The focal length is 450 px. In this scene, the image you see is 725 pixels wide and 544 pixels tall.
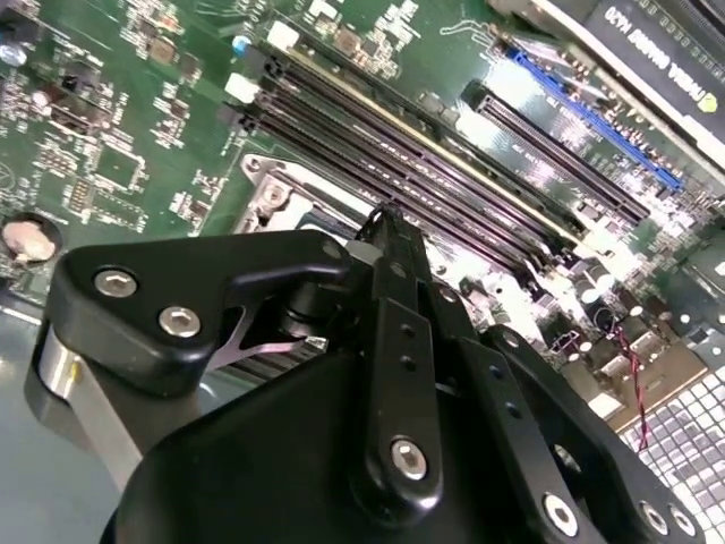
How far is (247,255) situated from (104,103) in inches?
4.44

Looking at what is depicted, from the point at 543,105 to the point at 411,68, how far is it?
2.06 inches

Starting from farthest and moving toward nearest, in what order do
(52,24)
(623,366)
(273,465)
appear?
(623,366) → (52,24) → (273,465)

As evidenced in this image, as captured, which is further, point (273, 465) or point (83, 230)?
point (83, 230)

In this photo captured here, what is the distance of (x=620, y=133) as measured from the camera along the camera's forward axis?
17.0 centimetres

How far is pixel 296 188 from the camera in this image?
18.0 centimetres

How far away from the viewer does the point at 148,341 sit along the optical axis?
68 mm

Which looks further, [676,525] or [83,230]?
[83,230]

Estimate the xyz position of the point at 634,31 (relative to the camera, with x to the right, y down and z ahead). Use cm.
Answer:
(5.7, -5.0, 9.3)

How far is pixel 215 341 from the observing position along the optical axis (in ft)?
0.248

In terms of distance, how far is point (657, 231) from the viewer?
200mm

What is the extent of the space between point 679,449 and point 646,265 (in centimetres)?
11.7

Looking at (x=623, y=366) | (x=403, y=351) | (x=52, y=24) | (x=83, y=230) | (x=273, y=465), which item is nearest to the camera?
(x=273, y=465)

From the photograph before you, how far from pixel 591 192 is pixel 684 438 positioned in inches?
6.24

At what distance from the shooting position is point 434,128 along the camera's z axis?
0.170 meters

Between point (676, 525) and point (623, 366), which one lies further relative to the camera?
point (623, 366)

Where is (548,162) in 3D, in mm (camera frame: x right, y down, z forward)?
(72, -41, 171)

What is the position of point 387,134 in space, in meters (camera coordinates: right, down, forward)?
(0.010, -0.051, 0.170)

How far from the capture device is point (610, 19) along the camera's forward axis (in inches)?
3.60

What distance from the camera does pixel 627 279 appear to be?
21.5cm

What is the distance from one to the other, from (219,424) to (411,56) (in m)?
0.140

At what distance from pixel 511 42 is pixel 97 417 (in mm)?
146

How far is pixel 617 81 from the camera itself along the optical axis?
0.327 feet
